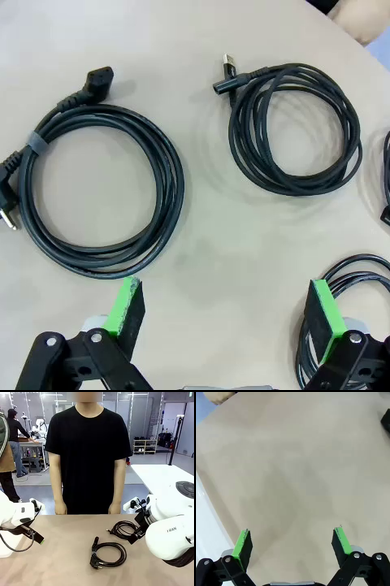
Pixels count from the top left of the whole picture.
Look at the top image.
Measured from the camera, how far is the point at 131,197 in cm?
25.1

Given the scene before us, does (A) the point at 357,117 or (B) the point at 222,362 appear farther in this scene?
(A) the point at 357,117

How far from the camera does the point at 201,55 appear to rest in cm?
27.9

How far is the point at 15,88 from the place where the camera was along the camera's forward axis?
254 millimetres

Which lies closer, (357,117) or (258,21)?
(357,117)

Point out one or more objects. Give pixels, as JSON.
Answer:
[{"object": "thick power cord", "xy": [169, 183]}]

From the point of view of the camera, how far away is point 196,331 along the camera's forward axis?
23.8 cm

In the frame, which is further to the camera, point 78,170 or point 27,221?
point 78,170

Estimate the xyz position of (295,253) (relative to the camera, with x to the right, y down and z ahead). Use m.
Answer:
(0.093, 0.055, 0.258)

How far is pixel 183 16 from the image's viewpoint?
28.5cm

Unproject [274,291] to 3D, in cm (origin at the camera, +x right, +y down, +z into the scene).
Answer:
(7.2, 8.8, 25.1)

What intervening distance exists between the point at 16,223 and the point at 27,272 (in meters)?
0.046

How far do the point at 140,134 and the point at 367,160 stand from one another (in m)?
0.241

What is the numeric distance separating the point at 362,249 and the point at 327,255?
0.045 metres

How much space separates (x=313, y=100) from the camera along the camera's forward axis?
28.5 cm

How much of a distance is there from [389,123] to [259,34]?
19.0cm

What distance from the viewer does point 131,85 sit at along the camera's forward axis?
10.48 inches

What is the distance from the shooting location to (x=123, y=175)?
0.830 ft
